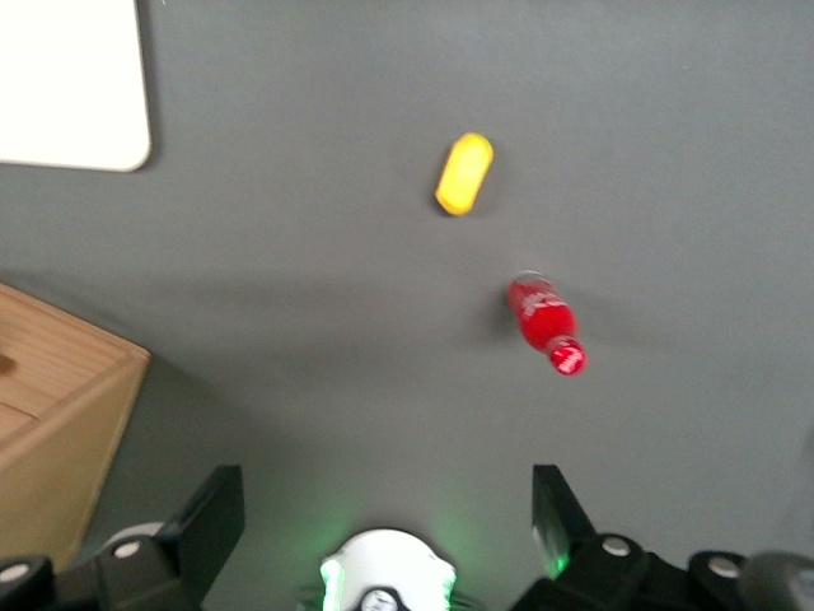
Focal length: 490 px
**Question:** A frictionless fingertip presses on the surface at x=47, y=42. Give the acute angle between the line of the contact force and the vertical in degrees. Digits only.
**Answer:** 1

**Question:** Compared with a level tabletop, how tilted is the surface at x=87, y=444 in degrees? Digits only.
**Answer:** 89

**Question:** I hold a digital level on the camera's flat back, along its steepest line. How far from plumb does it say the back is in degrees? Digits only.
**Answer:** 71

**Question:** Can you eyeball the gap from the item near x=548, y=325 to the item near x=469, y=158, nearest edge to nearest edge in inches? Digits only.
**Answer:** 3.9

